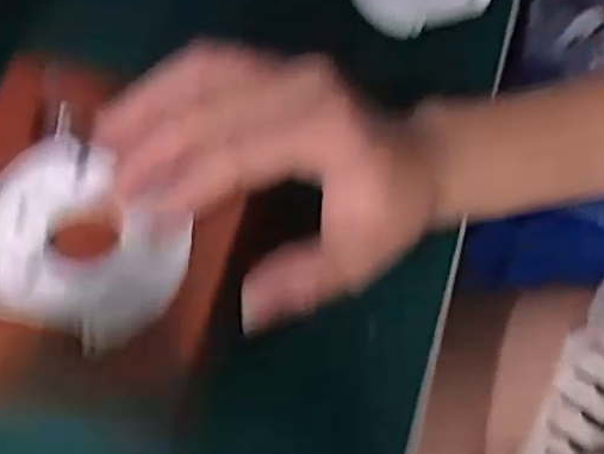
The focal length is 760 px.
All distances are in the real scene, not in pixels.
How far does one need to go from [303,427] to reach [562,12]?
25.32 inches

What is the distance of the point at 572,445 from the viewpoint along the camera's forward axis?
0.40 metres

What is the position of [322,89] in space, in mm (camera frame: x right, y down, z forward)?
(7, -45, 255)

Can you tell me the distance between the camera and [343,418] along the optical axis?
13.44 inches

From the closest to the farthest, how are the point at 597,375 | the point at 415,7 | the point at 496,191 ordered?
the point at 496,191, the point at 415,7, the point at 597,375

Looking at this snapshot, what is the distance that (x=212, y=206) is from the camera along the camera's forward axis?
24.7 centimetres

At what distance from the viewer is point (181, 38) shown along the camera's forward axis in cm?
51.9

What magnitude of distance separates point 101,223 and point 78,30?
289mm

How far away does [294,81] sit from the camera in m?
0.26

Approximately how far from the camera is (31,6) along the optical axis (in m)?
0.49

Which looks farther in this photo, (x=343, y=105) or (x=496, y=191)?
(x=496, y=191)

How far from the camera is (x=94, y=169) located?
264 millimetres

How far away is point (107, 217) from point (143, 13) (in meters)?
0.28

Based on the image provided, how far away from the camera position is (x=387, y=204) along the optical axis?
263 mm

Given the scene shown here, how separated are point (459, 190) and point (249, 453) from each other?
0.15 meters

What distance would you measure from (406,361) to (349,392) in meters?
0.03

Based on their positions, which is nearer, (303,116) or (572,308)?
(303,116)

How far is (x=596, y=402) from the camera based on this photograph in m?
0.41

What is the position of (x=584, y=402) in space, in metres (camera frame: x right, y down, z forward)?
(0.157, 0.097, 0.410)

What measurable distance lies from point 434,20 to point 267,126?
0.15m

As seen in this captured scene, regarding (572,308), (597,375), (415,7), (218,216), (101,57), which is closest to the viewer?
(218,216)

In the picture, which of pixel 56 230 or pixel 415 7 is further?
pixel 415 7

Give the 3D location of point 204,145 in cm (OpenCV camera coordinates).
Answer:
(-3.2, -2.6, 24.9)
